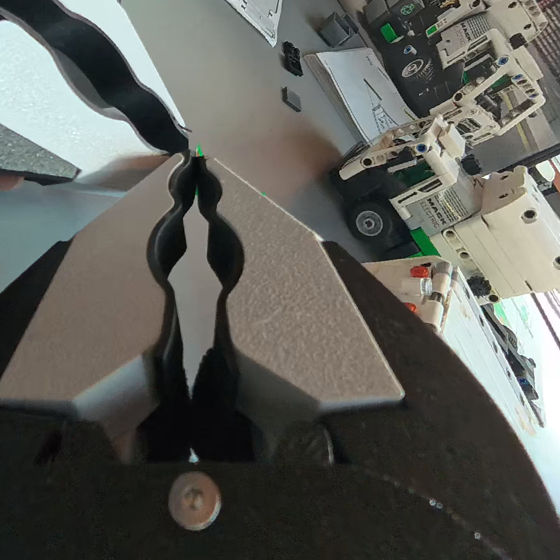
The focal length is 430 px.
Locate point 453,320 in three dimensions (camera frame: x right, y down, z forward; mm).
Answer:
(74, 15, 214)

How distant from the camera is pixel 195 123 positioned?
0.224 meters

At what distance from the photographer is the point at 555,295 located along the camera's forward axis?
0.637 metres

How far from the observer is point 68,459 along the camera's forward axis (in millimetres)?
57

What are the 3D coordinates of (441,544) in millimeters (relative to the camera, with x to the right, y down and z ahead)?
(16, 27, 56)

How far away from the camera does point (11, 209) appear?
0.134m

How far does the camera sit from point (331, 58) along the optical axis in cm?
38.9

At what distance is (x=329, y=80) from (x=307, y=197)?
0.150 meters

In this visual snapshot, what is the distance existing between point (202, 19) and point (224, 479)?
295 millimetres

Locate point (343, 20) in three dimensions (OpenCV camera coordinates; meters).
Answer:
(0.064, -0.267, 0.415)

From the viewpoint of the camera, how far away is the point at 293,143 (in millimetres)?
298

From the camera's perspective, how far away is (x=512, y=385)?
0.256m

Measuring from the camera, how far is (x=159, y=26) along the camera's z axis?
8.92 inches

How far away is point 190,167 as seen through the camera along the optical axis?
12.4cm
